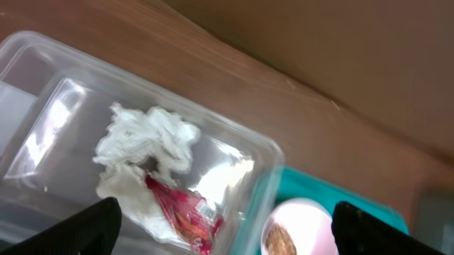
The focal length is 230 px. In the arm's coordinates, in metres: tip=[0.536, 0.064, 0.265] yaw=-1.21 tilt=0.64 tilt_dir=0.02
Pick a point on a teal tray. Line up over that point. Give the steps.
Teal tray: at (300, 185)
Where the gripper would land: (184, 175)
Gap right in the picture: about 0.195 m
Gap up in the picture: about -0.018 m
Picture right, in the arm's axes = (cos(yaw), sin(yaw)) = (cos(-1.21), sin(-1.21)) = (0.353, -0.936)
Picture up, in the arm's axes = (-sin(yaw), cos(yaw)) = (0.936, 0.353)
Move = gap right * picture right + gap up * picture up = 0.195 * (0.353, -0.936) + (-0.018) * (0.936, 0.353) = (0.052, -0.189) m
Goal = tip + move = (0.536, 0.064) + (0.052, -0.189) = (0.588, -0.125) m
Distance to move = sqrt(0.052^2 + (-0.189)^2) = 0.196 m
Lined up before the move (within 0.02 m)? 0.196 >= 0.02, so no
